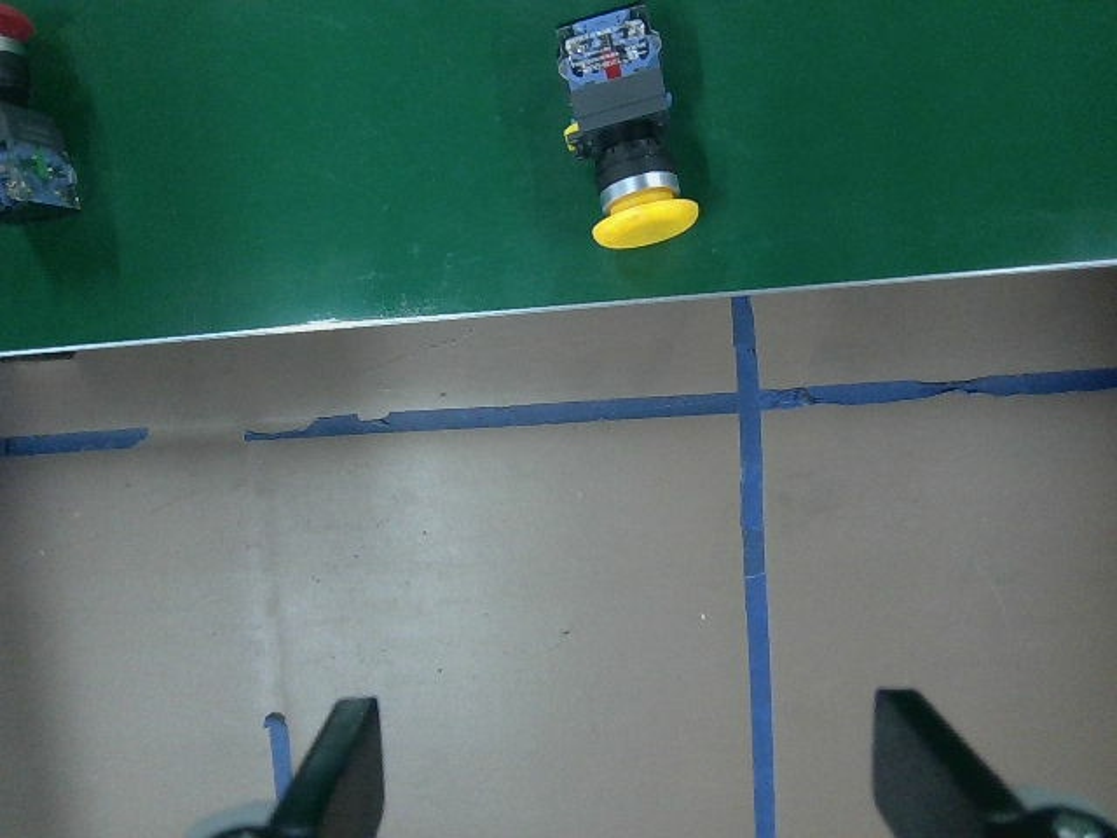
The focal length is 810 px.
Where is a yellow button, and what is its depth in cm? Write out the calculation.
Pixel: (637, 222)
Edge pixels: (592, 234), (696, 203)
Size in pixels = √((696 − 592)² + (234 − 203)²) = 109 px
True size ≈ 3.8 cm
Distance = focal length × true size ÷ size in pixels = 810 × 3.8 ÷ 109 = 28.2 cm
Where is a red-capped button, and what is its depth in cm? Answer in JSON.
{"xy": [18, 27], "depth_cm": 31.0}
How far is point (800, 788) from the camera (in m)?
0.399
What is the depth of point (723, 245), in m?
0.307
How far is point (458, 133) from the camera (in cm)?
31.4
